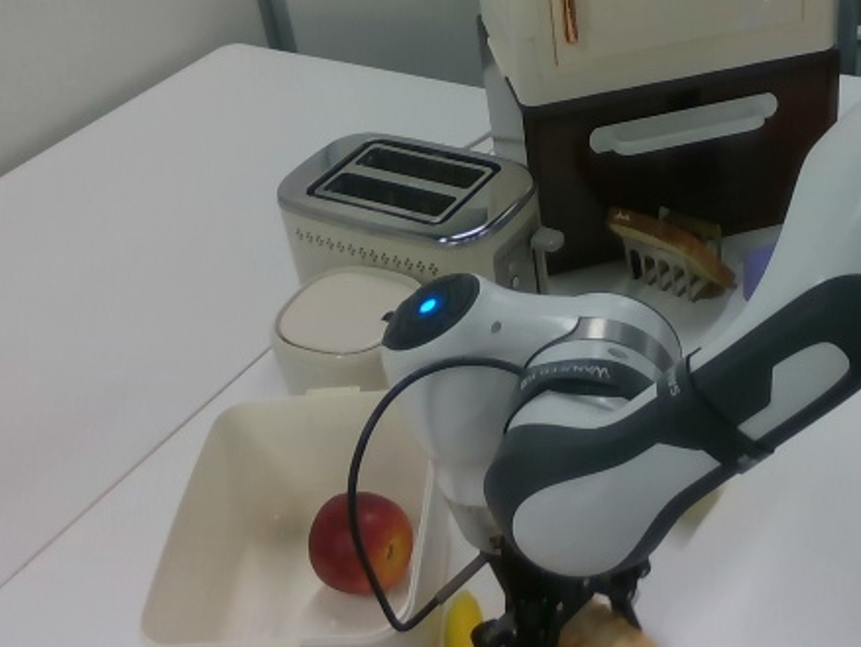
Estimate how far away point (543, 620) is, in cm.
83.6
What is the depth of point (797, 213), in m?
0.603
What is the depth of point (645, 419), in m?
0.604
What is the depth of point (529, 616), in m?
0.826
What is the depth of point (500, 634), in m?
0.821
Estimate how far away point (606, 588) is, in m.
0.862
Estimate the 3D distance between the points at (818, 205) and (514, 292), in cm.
21.4
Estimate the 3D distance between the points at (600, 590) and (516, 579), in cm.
8.8
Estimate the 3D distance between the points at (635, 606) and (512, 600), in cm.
12.7
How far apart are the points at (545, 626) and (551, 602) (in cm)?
1.8
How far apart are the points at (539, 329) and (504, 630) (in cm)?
25.1
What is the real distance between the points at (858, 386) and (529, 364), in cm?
20.6
